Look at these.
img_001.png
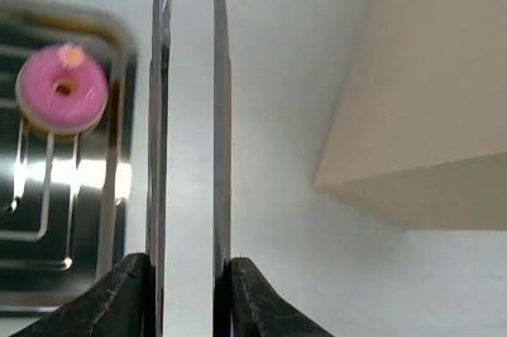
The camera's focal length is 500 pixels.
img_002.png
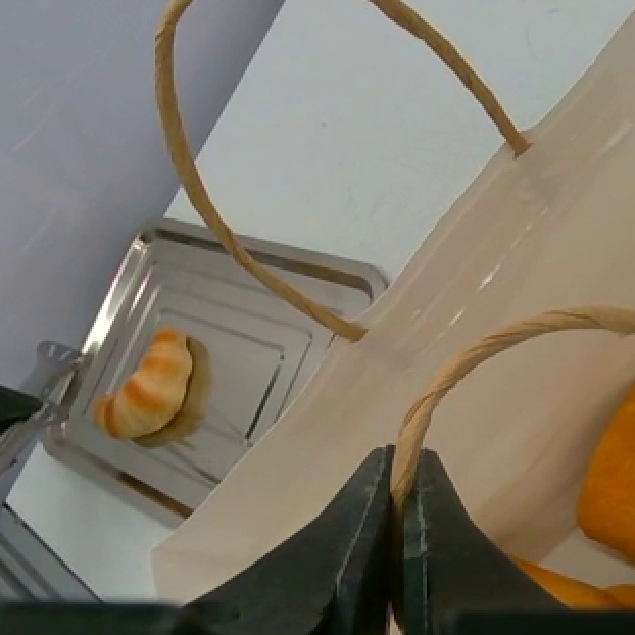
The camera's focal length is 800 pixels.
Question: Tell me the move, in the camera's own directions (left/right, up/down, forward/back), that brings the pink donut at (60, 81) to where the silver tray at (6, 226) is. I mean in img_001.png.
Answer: left: 4.6 cm, down: 11.4 cm and forward: 1.2 cm

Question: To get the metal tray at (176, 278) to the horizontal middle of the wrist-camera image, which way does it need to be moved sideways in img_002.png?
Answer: right

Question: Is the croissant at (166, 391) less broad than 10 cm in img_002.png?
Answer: yes

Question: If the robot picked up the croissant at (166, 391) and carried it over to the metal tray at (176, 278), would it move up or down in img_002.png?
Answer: up

